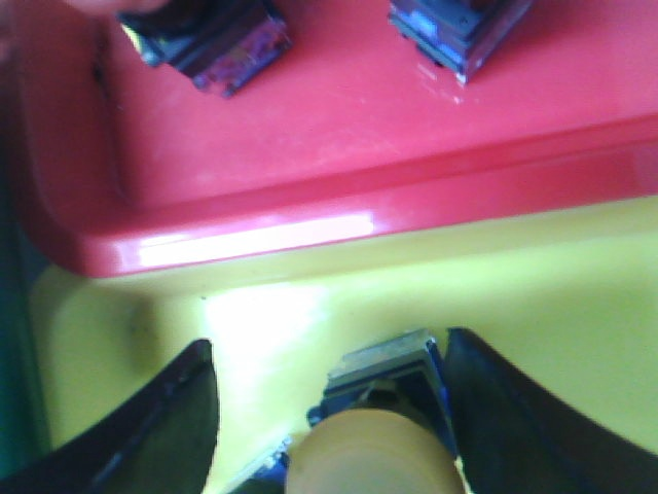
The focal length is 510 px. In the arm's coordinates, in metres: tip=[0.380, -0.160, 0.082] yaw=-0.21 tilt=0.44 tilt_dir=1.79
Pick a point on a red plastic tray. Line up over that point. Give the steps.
Red plastic tray: pixel (355, 139)
Going straight down, the gripper lands at: (373, 331)
Error right in the image: about -0.005 m
Error up in the image: about 0.070 m
Image right, in the arm's axes = (cos(yaw), sin(yaw)) = (cos(-0.21), sin(-0.21)) = (0.978, -0.208)
Image up, in the arm's axes = (-sin(yaw), cos(yaw)) = (0.208, 0.978)
Move = error right * image right + error up * image up = -0.005 * (0.978, -0.208) + 0.070 * (0.208, 0.978) = (0.010, 0.070) m
Goal = tip + move = (0.380, -0.160) + (0.010, 0.070) = (0.390, -0.090) m
Length of the move = sqrt(0.010^2 + 0.070^2) = 0.071 m
Already lined up (within 0.02 m)? 0.071 >= 0.02, so no
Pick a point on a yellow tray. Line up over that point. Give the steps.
Yellow tray: pixel (556, 288)
Going straight down, the gripper lands at: (373, 331)
Error right in the image: about 0.061 m
Error up in the image: about 0.015 m
Image right, in the arm's axes = (cos(yaw), sin(yaw)) = (cos(-0.21), sin(-0.21)) = (0.978, -0.208)
Image up, in the arm's axes = (-sin(yaw), cos(yaw)) = (0.208, 0.978)
Move = error right * image right + error up * image up = 0.061 * (0.978, -0.208) + 0.015 * (0.208, 0.978) = (0.063, 0.002) m
Goal = tip + move = (0.380, -0.160) + (0.063, 0.002) = (0.443, -0.158) m
Length of the move = sqrt(0.063^2 + 0.002^2) = 0.063 m
Already lined up (within 0.02 m)? 0.063 >= 0.02, so no
